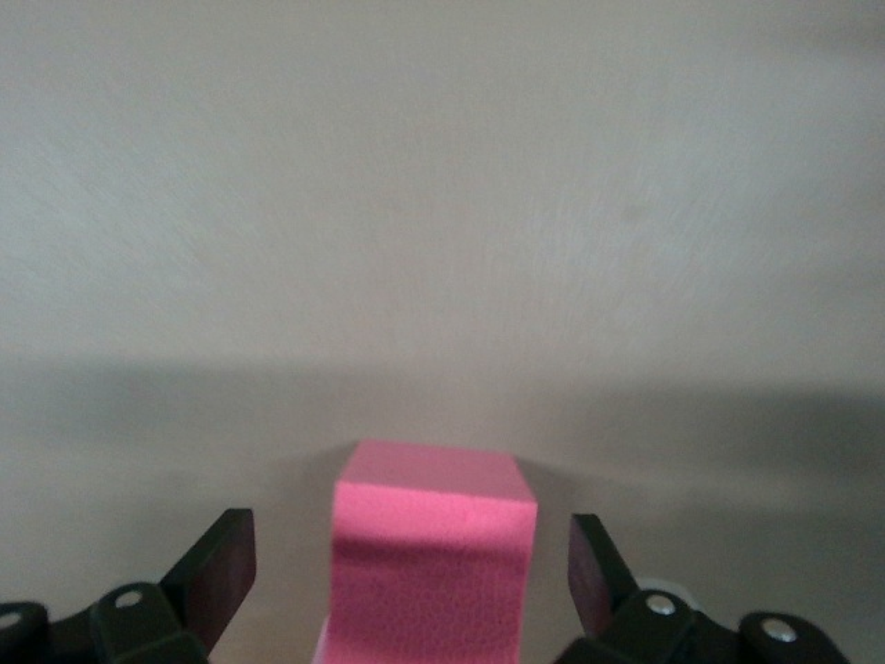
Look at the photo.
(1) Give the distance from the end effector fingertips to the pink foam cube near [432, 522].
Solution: Around 0.7in.
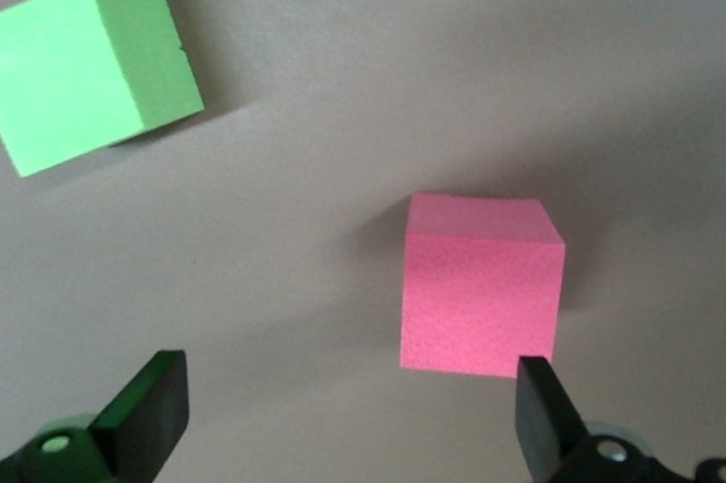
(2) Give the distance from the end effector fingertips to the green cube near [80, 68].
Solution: Around 6.0in.
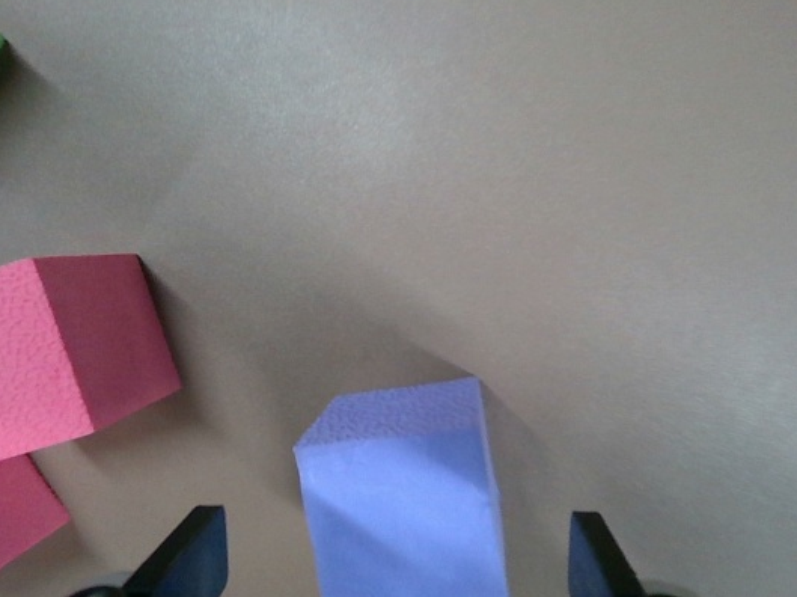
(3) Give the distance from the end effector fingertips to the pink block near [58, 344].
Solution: Around 4.9in.
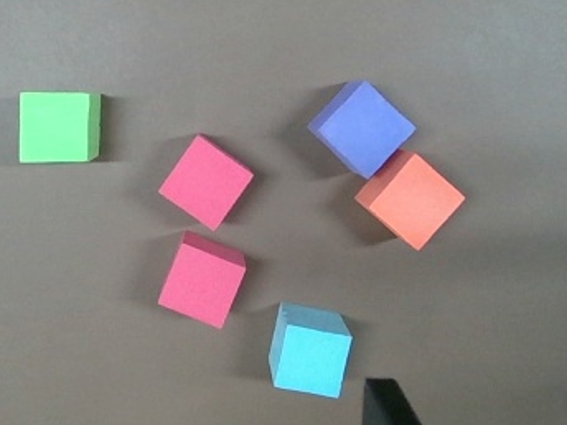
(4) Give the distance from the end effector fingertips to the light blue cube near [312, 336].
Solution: Around 16.4in.
